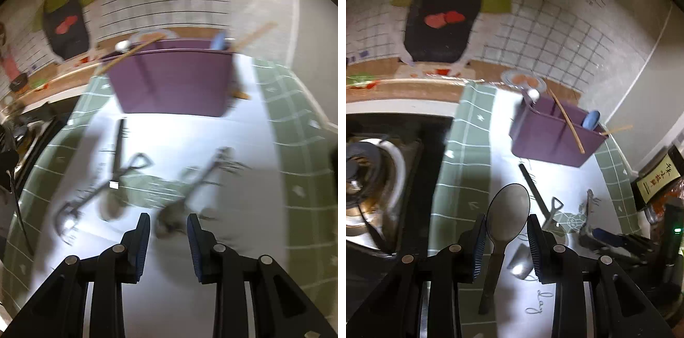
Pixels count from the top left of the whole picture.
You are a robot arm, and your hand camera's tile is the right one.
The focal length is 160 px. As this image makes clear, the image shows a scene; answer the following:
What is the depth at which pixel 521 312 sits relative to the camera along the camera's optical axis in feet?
0.475

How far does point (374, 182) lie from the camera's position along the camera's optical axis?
0.148 m

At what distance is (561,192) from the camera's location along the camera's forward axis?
0.297m

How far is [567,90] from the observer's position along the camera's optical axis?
15.01 inches

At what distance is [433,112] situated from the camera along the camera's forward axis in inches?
12.43

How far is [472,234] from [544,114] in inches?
8.07

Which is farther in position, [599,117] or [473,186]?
[599,117]

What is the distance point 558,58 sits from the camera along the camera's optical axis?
309mm

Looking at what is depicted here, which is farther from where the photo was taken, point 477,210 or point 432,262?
point 477,210

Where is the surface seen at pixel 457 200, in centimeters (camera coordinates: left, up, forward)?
(8.0, -4.3, 21.0)

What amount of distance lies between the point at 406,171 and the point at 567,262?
0.779ft

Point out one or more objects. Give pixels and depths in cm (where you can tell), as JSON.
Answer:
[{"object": "purple organizer box", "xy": [552, 135], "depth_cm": 27.2}, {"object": "dark sauce bottle", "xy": [659, 179]}, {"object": "dark spoon", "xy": [509, 203]}, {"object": "gas stove burner", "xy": [360, 182]}, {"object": "green checked mat", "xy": [464, 182], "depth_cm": 23.1}]

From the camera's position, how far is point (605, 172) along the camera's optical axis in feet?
1.282

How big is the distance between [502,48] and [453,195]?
31.8 centimetres

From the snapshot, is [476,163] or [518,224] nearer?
[518,224]

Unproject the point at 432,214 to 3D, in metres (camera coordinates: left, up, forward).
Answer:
(0.105, -0.058, 0.180)

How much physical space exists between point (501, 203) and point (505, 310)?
147mm

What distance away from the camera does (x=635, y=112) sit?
355 mm
